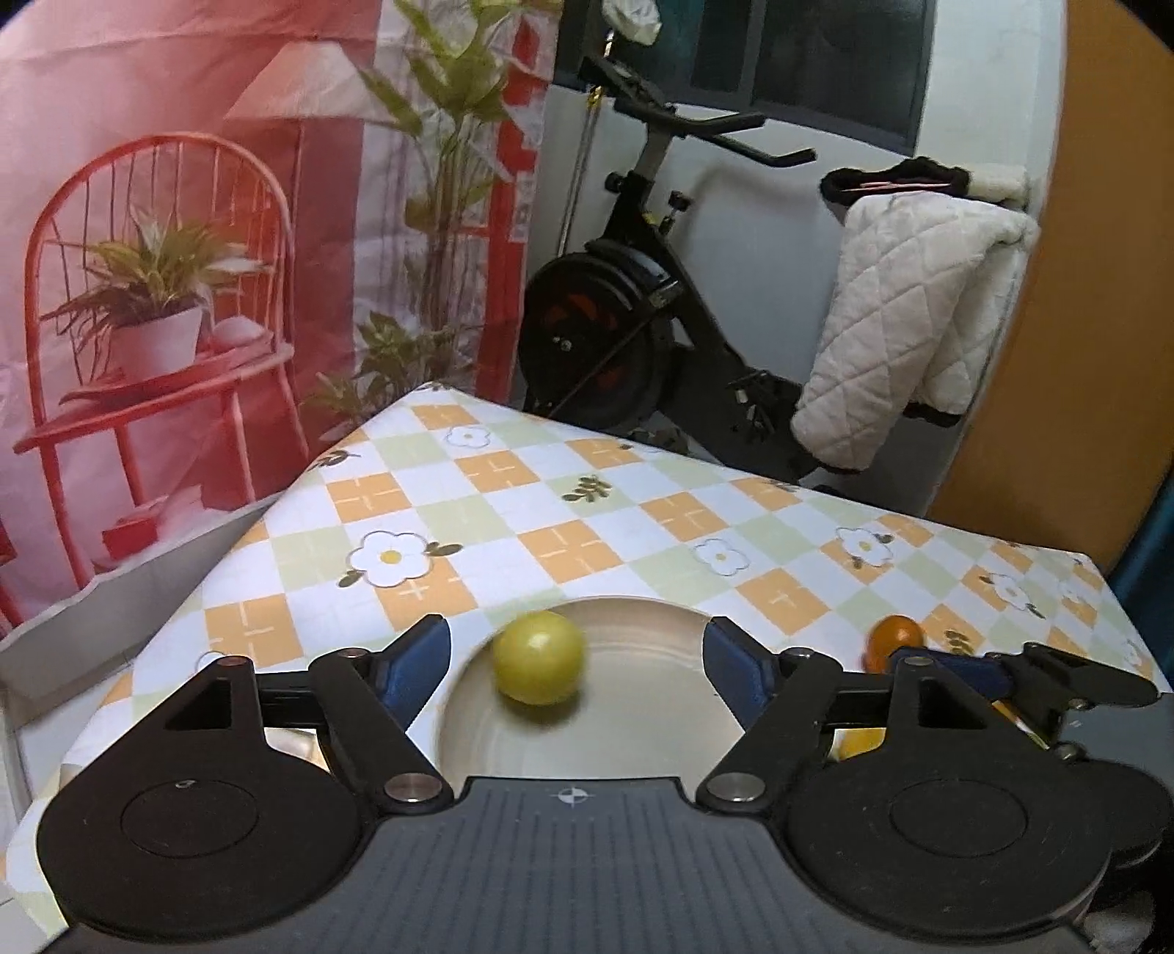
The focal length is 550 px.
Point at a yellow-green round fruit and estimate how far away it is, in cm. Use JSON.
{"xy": [540, 668], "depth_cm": 24.8}
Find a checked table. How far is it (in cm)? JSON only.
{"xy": [588, 514], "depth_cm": 42.5}
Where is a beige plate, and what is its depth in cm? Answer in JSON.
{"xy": [646, 734], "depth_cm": 26.3}
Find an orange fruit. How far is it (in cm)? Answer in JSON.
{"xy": [892, 641], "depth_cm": 30.1}
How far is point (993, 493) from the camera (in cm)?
59.8
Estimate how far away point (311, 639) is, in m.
0.281
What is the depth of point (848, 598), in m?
0.382
